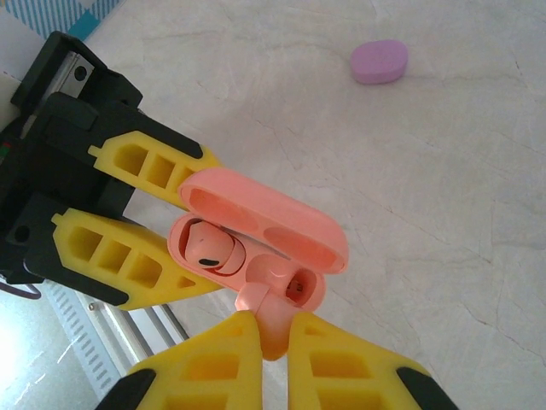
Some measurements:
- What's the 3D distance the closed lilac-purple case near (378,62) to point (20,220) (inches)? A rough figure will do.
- approx. 14 in
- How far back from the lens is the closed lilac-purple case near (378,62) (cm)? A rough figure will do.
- approx. 35 cm
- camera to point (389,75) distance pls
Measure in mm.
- approx. 355 mm
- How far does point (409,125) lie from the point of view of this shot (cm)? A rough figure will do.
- approx. 35 cm
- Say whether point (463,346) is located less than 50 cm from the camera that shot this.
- yes
